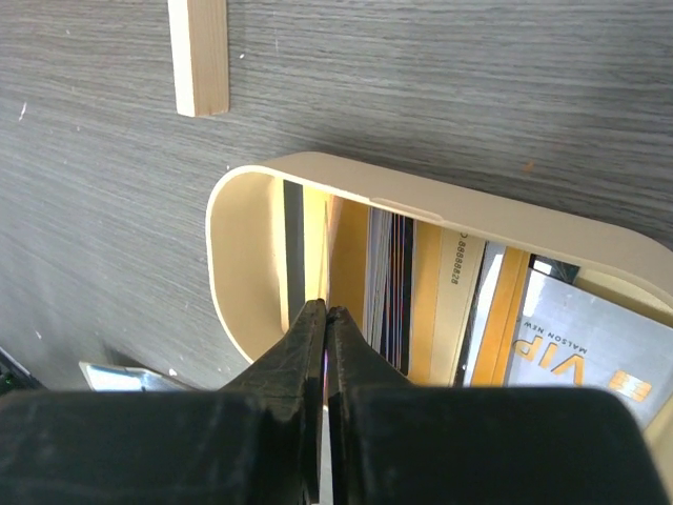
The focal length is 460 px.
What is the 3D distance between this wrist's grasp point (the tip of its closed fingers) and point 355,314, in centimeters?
5.2

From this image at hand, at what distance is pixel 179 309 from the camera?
326 mm

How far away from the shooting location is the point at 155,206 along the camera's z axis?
299 mm

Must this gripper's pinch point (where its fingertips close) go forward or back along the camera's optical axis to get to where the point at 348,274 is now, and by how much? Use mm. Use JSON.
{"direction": "forward", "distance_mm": 44}

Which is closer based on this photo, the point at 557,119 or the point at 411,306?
the point at 557,119

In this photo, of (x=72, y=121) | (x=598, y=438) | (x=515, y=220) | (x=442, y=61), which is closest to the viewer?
(x=598, y=438)

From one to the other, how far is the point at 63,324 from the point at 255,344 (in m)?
0.355

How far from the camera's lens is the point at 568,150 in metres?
0.148

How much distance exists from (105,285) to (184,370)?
10.4cm

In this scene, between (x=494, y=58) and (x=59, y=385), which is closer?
(x=494, y=58)

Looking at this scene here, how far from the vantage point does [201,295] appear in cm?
30.3

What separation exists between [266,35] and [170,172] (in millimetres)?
112

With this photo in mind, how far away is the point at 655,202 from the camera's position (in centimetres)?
13.9

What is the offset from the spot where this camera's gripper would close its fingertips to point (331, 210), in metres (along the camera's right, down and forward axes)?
(0.001, -0.037, 0.035)

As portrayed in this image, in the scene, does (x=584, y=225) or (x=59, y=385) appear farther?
(x=59, y=385)

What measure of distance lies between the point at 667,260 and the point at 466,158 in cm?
7.2

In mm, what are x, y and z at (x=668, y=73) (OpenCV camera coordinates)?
(93, -50, 127)

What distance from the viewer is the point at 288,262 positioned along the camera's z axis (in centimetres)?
21.3

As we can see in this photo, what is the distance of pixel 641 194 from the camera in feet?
0.461

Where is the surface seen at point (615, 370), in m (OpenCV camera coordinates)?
(0.095, 0.040, 0.154)

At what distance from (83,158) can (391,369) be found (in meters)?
0.323

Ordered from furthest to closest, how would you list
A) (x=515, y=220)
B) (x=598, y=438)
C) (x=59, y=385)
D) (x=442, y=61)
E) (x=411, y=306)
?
(x=59, y=385), (x=411, y=306), (x=442, y=61), (x=515, y=220), (x=598, y=438)

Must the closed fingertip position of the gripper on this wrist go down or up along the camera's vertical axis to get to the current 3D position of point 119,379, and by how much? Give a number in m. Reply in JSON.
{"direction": "down", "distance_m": 0.091}

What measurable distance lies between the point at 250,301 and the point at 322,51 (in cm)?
12.1

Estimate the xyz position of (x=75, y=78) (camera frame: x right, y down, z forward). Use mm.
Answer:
(-174, -116, 302)

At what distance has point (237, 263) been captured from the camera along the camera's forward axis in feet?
0.718

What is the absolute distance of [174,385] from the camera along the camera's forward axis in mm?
368
